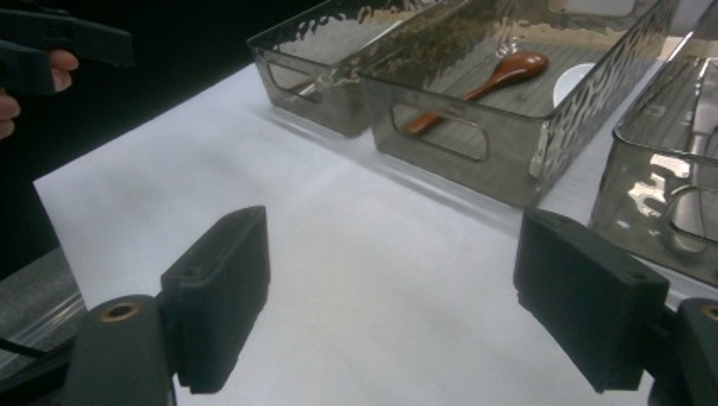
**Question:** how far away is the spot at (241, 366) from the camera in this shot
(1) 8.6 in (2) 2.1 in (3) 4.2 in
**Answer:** (1)

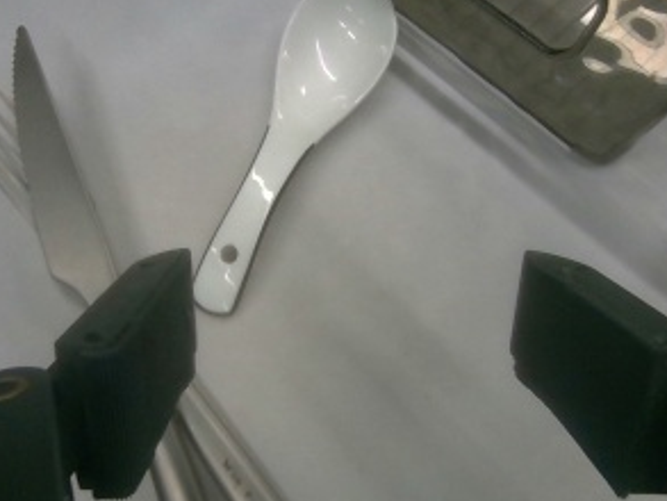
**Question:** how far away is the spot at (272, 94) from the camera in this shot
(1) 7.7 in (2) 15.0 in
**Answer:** (1)

